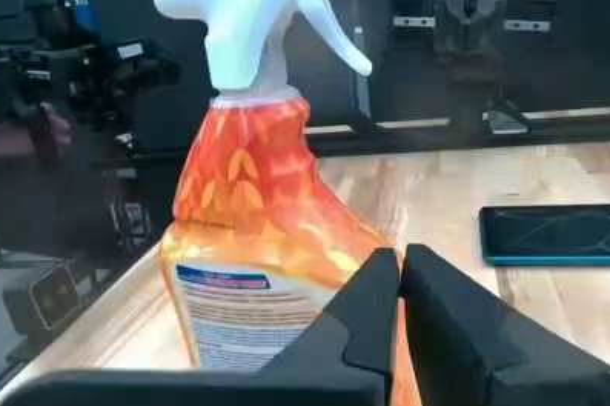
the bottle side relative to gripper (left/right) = left
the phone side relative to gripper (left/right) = right
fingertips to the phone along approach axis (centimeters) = 31.4
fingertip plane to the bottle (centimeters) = 8.1
